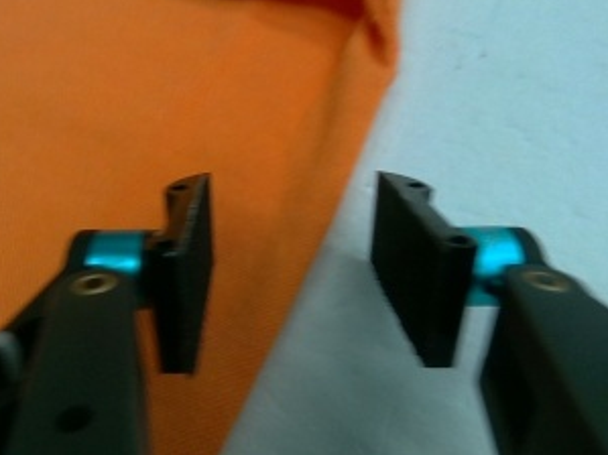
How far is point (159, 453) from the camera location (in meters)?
0.087

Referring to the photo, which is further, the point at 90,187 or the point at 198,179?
the point at 90,187

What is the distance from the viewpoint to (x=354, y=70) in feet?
0.434

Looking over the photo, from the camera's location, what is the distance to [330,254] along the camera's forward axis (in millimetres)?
113

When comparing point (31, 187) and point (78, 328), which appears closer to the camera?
point (78, 328)

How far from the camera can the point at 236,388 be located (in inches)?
3.78

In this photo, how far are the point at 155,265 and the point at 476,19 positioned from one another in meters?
0.142

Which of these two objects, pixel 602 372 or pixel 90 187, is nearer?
pixel 602 372

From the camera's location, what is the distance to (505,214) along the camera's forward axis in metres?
0.122

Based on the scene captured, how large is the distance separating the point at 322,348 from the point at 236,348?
20 mm

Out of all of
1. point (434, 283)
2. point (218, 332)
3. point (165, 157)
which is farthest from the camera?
point (165, 157)

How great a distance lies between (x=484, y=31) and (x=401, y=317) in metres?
0.113

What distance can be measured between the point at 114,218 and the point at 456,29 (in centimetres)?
12.7

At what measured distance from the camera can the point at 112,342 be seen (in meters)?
0.056

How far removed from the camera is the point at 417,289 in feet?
0.273

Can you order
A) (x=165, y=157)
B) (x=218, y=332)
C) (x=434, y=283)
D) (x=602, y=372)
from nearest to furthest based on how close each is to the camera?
(x=602, y=372) < (x=434, y=283) < (x=218, y=332) < (x=165, y=157)

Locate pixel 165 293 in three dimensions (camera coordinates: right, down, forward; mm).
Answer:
(-24, 12, 75)

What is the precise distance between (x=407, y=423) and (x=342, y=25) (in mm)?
121

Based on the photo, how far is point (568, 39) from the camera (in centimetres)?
15.5

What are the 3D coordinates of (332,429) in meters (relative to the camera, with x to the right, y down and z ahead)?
(0.006, 0.043, 0.094)

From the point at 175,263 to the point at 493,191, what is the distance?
0.090 metres

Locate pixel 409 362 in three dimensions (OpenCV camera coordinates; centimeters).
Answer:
(2.3, 3.0, 10.2)

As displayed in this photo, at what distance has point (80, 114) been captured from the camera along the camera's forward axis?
5.09 inches
